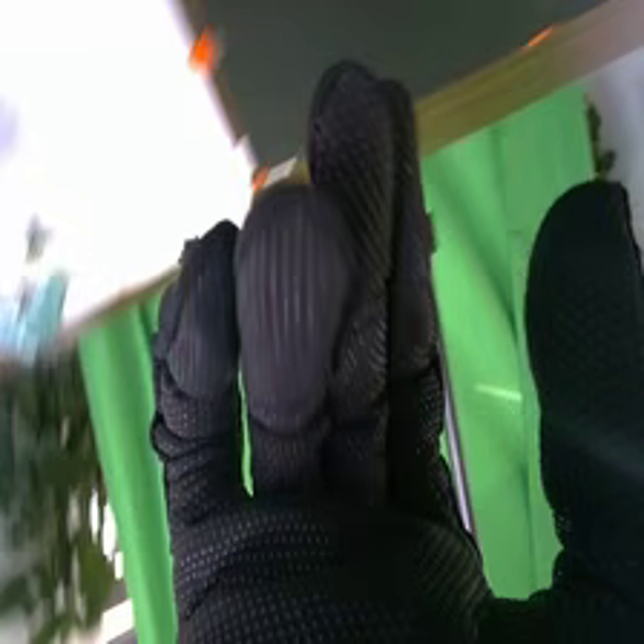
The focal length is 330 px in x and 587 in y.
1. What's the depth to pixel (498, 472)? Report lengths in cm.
around 122.6 centimeters
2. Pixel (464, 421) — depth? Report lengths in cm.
around 121.8 centimeters
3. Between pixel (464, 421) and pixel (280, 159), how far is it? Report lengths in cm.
around 113.5 centimeters
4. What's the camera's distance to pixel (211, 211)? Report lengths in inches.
around 11.6 inches
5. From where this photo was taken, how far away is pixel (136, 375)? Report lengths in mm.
around 1258 millimeters
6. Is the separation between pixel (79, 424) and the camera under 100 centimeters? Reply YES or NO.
NO
